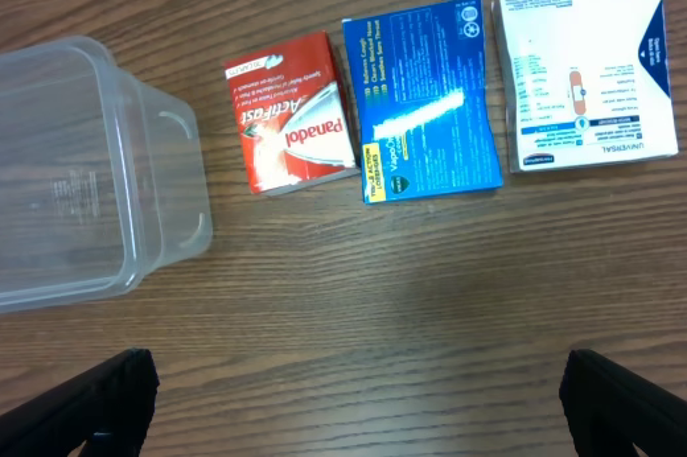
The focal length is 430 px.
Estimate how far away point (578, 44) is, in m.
0.226
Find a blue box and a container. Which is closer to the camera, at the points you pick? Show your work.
Blue box: at (416, 56), depth ≈ 24.9 cm
Container: at (73, 201), depth ≈ 33.3 cm
Depths: 24.9 < 33.3
Answer: blue box
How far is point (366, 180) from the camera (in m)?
0.258
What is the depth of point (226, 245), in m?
0.310
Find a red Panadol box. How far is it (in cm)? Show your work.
Location: (284, 82)
Edge pixels: (276, 47), (306, 185)
Size in pixels = √((306 - 276)² + (185 - 47)²) = 141 px
Real size ≈ 8.8 cm
Depth = focal length · real size / size in pixels = 430 · 8.8 / 141 = 26.8 cm
